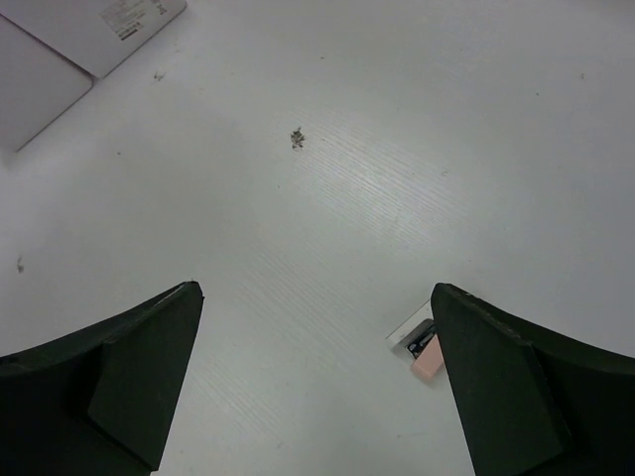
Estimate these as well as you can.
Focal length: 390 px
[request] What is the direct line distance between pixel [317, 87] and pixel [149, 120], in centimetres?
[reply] 19.6 cm
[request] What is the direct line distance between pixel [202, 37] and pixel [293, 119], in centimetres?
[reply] 16.3 cm
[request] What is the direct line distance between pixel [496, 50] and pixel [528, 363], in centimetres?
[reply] 33.3 cm
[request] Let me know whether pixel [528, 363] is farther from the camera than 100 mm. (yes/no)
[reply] no
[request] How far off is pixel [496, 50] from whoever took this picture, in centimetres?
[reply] 33.3 cm
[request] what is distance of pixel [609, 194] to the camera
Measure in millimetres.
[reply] 285 mm
